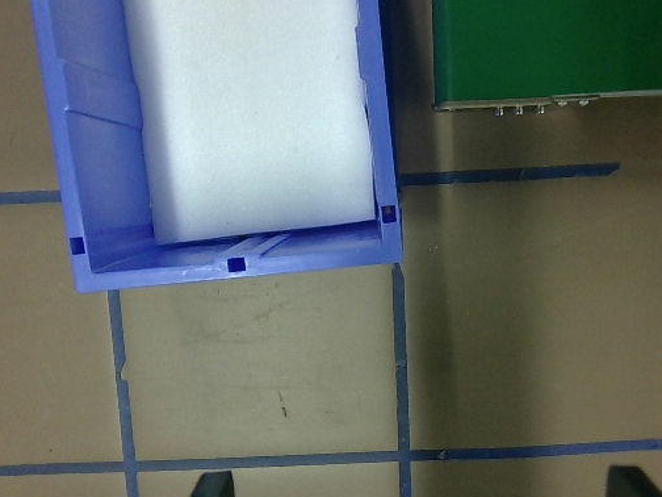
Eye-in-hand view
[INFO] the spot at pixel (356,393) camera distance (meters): 0.529
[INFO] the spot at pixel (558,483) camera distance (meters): 0.525
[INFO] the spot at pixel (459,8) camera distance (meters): 0.419
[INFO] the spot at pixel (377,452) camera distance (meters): 0.535
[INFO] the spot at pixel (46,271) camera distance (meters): 0.539
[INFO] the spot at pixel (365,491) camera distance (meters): 0.540
